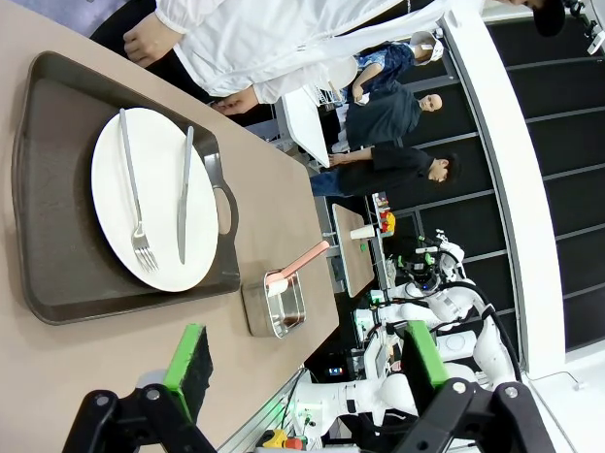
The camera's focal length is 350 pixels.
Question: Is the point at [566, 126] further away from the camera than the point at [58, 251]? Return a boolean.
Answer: True

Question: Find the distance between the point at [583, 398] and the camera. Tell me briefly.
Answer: Roughly 2.124 metres from the viewpoint.

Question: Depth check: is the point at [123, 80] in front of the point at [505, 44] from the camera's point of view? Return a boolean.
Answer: True

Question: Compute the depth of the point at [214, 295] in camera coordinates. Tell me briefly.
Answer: Roughly 0.516 metres.

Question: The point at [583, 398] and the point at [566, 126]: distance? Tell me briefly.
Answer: Roughly 2.624 metres in a straight line.

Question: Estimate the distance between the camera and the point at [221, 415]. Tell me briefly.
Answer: The camera is 0.473 metres from the point at [221, 415].

